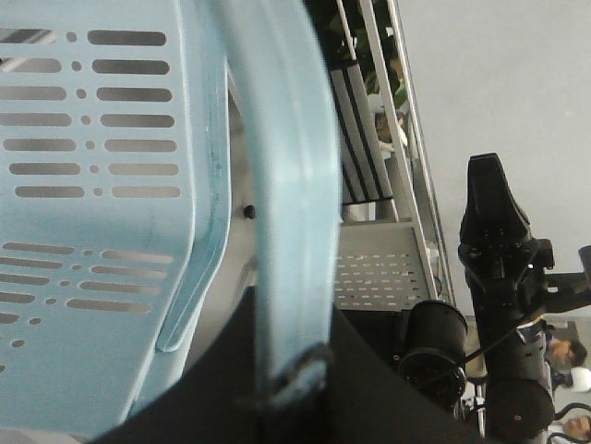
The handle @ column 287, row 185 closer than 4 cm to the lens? no
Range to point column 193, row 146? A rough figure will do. 29 cm
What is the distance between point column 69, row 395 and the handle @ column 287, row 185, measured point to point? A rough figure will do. 19 cm
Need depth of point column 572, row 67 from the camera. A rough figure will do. 68 cm
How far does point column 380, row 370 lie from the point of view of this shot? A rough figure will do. 7 cm
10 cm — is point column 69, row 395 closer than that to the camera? no
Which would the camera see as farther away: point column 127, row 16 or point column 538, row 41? point column 538, row 41
